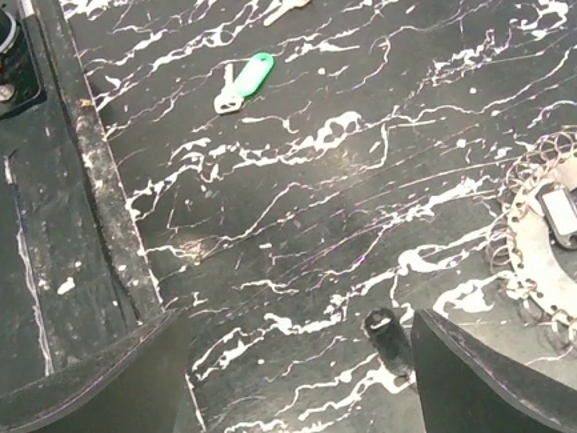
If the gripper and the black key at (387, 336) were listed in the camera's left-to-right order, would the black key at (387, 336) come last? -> Yes
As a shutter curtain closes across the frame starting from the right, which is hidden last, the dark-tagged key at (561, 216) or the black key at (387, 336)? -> The black key
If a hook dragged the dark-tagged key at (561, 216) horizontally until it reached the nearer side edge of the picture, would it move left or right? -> Right
